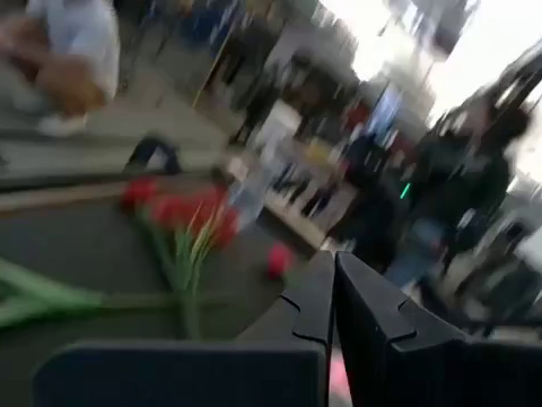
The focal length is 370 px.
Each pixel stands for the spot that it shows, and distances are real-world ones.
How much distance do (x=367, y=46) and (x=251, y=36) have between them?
4.930 ft

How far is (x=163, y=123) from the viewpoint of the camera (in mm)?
3790

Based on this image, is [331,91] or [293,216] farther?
[331,91]

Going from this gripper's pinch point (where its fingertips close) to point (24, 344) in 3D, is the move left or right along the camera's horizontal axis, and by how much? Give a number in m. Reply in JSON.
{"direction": "left", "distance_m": 0.205}

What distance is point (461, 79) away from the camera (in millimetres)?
3462

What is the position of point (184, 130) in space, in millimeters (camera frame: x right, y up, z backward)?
(-908, 775, -3991)

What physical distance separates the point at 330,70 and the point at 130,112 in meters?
2.193

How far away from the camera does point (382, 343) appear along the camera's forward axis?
0.062 meters

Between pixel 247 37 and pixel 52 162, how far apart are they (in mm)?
3238

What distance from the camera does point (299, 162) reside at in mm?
1885

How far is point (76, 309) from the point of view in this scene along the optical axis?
1.101 feet

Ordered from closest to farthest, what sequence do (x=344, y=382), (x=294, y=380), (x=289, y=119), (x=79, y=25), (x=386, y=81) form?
1. (x=294, y=380)
2. (x=344, y=382)
3. (x=79, y=25)
4. (x=386, y=81)
5. (x=289, y=119)

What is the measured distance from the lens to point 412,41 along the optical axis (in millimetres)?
3707

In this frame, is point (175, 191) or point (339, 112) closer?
point (175, 191)

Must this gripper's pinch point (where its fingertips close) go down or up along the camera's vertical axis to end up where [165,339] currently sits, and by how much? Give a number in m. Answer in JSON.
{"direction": "down", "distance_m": 0.115}

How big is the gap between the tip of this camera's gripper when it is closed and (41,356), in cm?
28.1

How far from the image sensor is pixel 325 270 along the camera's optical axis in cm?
8.8

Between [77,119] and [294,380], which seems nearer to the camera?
[294,380]

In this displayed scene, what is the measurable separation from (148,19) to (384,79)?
3286mm

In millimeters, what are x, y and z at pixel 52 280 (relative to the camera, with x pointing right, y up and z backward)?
(-199, -71, -351)

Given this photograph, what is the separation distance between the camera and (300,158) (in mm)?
1877

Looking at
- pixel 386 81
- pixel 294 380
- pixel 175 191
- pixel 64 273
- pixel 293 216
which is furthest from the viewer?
pixel 386 81

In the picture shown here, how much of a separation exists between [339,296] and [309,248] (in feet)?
2.258

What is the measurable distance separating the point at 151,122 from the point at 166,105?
2.546 feet

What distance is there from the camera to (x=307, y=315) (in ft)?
0.216

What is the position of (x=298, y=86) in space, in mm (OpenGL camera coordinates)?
(337, 1388, -4344)

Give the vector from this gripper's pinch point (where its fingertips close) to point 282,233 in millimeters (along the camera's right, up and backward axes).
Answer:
(7, -44, -670)
